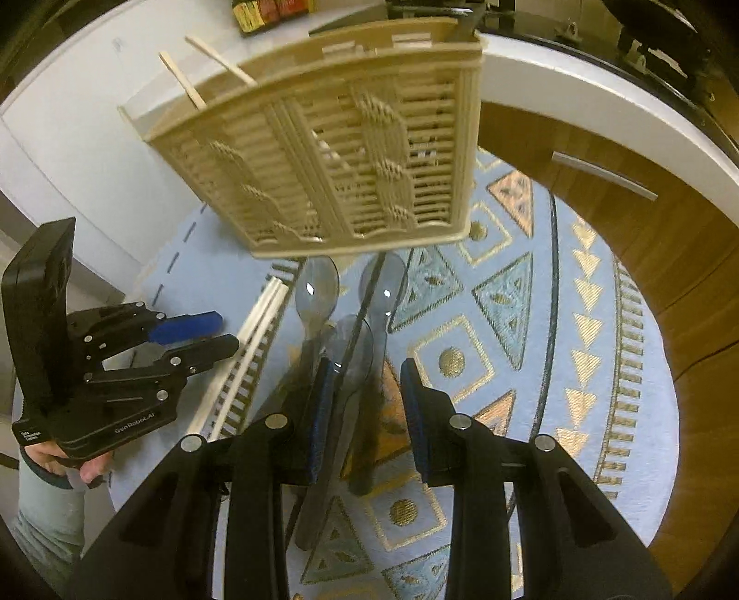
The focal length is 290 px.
**Estimate depth: the spot at (457, 256). (Unit: cm) Answer in JSON.**
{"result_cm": 20}

**Estimate depth: the spot at (354, 540). (Unit: cm) Answer in JSON.**
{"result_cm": 13}

**Estimate depth: the spot at (482, 371). (Unit: cm) Answer in JSON.**
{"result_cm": 16}

**Estimate depth: the spot at (256, 149). (Unit: cm) Answer in JSON.**
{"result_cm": 13}

**Estimate depth: the spot at (337, 294). (Unit: cm) Answer in JSON.**
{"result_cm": 21}

**Estimate depth: the spot at (378, 80). (Unit: cm) Answer in JSON.**
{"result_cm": 9}

